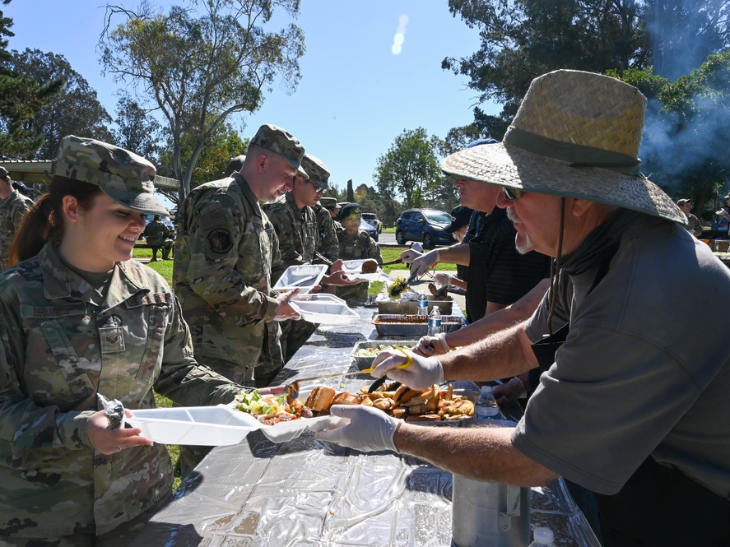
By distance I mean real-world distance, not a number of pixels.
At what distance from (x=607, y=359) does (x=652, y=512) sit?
0.50m

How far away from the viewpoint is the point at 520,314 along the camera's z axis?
2.88m

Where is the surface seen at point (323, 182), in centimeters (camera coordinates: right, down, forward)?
(-44, -96, 564)

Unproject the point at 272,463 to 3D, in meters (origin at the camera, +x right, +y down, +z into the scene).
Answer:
(-0.35, 0.71, 1.99)

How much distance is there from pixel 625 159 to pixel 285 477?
4.85ft

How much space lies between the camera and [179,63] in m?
24.3

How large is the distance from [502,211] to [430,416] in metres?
1.77

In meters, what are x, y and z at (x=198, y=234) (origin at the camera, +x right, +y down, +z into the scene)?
(-0.97, -0.23, 3.12)

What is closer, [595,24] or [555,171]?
[555,171]

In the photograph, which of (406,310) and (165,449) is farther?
(406,310)

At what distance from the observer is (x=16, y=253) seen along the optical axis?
6.06ft

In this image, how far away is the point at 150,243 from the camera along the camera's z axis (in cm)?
1649

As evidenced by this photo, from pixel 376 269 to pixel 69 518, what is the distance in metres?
4.34

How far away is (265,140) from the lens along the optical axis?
349cm

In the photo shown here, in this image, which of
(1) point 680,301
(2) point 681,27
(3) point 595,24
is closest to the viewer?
(1) point 680,301

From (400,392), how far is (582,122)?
131 cm

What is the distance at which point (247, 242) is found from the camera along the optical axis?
3292 mm

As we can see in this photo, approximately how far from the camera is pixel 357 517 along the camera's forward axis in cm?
165

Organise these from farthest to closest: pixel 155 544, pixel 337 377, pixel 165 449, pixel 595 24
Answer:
pixel 595 24
pixel 337 377
pixel 165 449
pixel 155 544

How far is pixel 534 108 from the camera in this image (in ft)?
5.03

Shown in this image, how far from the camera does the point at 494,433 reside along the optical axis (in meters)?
1.41

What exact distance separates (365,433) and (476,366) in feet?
2.60
